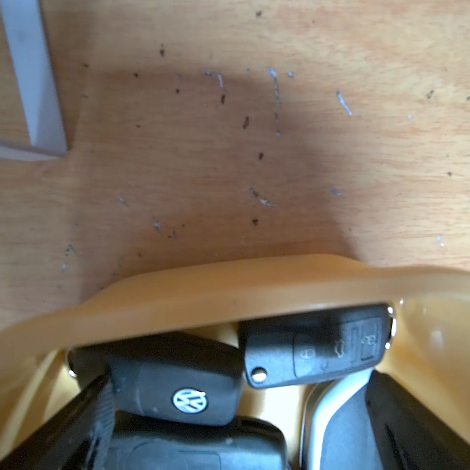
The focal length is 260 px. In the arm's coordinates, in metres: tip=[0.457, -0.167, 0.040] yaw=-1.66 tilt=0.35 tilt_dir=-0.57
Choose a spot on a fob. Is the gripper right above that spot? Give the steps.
Fob: pixel (150, 444)
Where the gripper would land: (237, 386)
Error right in the image ≈ -0.032 m
Error up in the image ≈ -0.021 m
Image right, in the arm's axes = (cos(yaw), sin(yaw)) = (cos(-1.66), sin(-1.66)) = (-0.089, -0.996)
Image up, in the arm's axes = (-sin(yaw), cos(yaw)) = (0.996, -0.089)
Move = error right × image right + error up × image up = -0.032 × (-0.089, -0.996) + (-0.021) × (0.996, -0.089) = (-0.018, 0.034) m
Goal = tip + move = (0.457, -0.167) + (-0.018, 0.034) = (0.439, -0.133) m
Length of the move = √((-0.018)² + 0.034²) = 0.038 m
Lined up (within 0.02 m)? 0.038 ≥ 0.02, so no
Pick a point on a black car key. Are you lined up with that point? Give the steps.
Black car key: pixel (310, 346)
Where the gripper would land: (237, 386)
Error right in the image ≈ 0.029 m
Error up in the image ≈ 0.010 m
Image right, in the arm's axes = (cos(yaw), sin(yaw)) = (cos(-1.66), sin(-1.66)) = (-0.089, -0.996)
Image up, in the arm's axes = (-sin(yaw), cos(yaw)) = (0.996, -0.089)
Move = error right × image right + error up × image up = 0.029 × (-0.089, -0.996) + 0.010 × (0.996, -0.089) = (0.007, -0.030) m
Goal = tip + move = (0.457, -0.167) + (0.007, -0.030) = (0.464, -0.197) m
Length of the move = √(0.007² + (-0.030)²) = 0.031 m
Lined up (within 0.02 m)? 0.031 ≥ 0.02, so no
